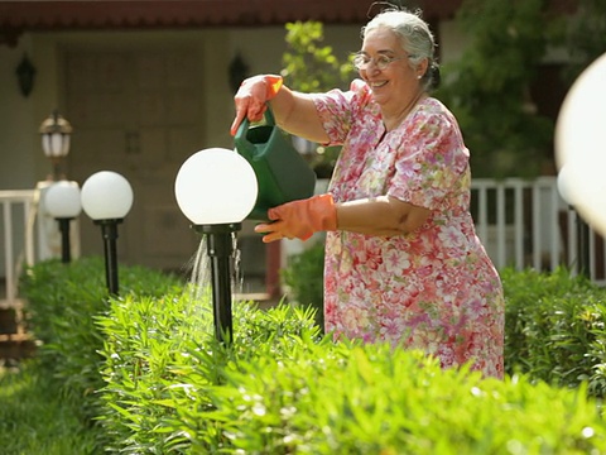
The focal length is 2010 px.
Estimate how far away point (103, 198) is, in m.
9.349
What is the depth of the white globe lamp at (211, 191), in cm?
523.7
